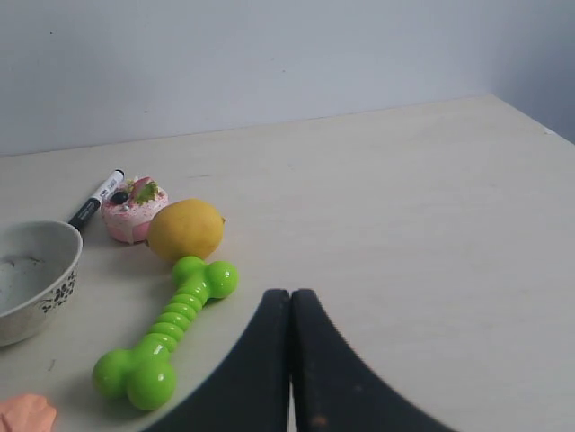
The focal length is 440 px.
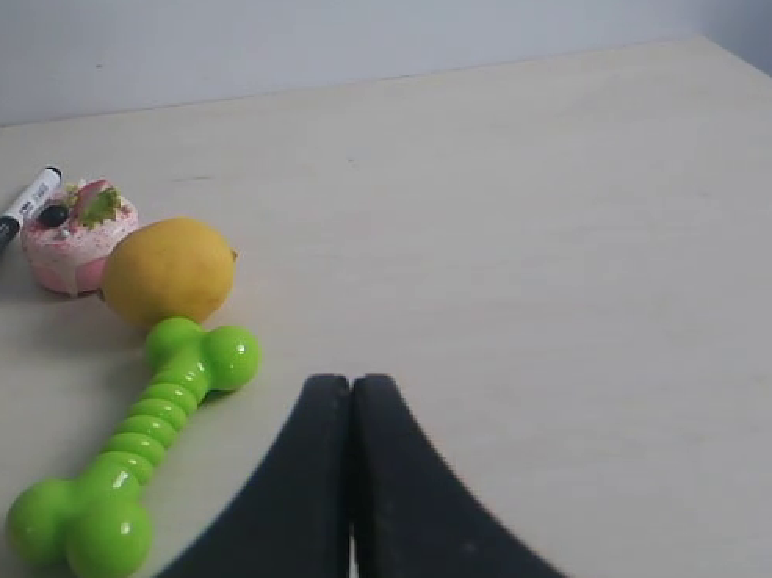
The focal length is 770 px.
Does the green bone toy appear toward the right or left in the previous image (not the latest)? Left
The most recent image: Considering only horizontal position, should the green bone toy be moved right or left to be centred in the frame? Right
